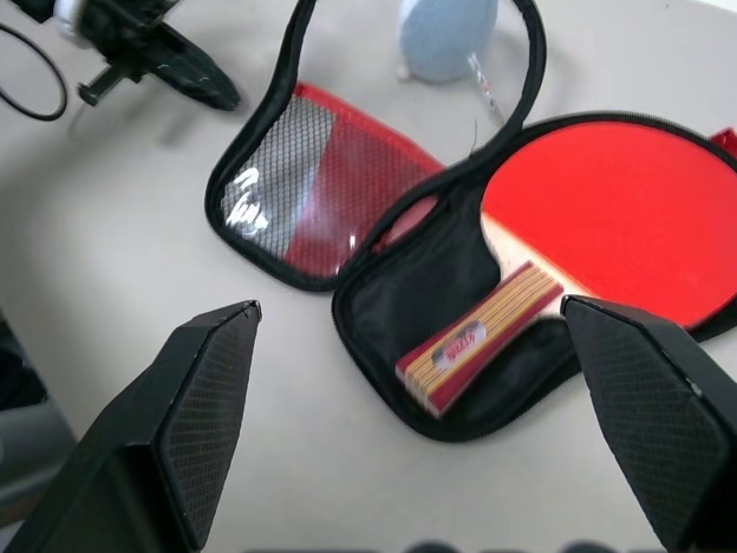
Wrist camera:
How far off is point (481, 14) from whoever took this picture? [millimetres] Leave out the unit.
283
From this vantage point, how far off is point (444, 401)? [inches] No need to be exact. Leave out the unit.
8
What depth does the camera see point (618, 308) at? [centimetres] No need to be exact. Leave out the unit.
9
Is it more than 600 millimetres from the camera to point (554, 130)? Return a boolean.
False
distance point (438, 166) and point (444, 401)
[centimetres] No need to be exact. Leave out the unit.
14
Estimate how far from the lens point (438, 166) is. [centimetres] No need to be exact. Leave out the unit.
28
